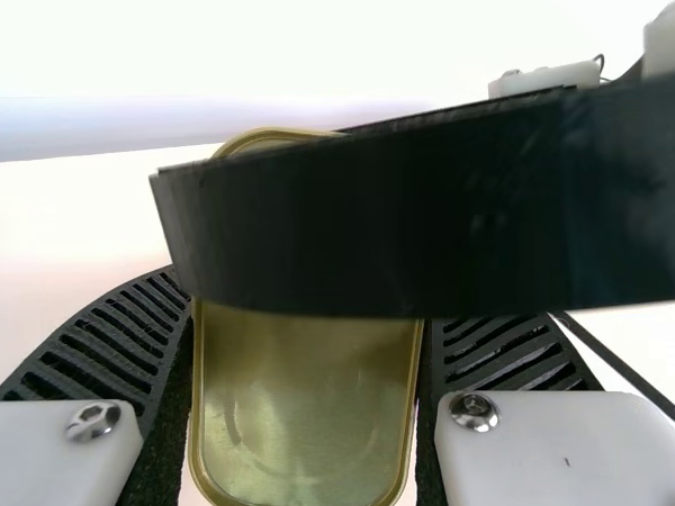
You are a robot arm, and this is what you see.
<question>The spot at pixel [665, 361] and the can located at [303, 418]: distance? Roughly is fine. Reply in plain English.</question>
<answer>Around 542 millimetres.</answer>
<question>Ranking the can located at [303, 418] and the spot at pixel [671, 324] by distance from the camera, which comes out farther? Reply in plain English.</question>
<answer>The spot at pixel [671, 324] is the farther one.</answer>
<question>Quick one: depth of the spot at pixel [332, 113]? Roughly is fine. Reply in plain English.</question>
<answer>Roughly 655 millimetres.</answer>
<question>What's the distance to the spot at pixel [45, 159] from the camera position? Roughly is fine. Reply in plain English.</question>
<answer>The depth is 426 millimetres.</answer>
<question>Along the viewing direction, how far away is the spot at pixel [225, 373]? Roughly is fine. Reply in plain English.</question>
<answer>About 106 millimetres from the camera.</answer>
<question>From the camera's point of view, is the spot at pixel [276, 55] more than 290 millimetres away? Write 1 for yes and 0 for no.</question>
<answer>1</answer>
